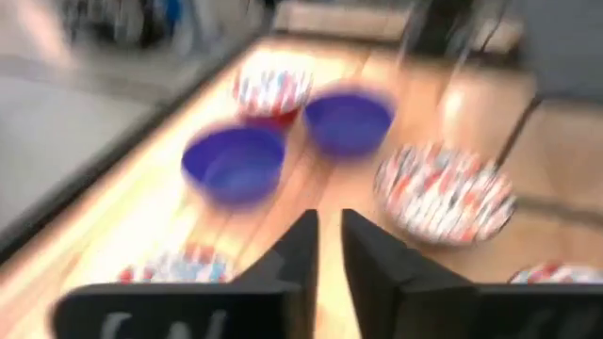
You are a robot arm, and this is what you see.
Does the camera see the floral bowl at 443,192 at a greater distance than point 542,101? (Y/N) Y
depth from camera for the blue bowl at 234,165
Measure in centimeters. Maybe 38.9cm.
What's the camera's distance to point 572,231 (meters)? That's 0.302m.
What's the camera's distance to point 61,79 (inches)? Roughly 93.6in from the viewpoint.
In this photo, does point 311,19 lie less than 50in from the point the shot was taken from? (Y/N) Y
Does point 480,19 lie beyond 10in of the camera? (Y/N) Y
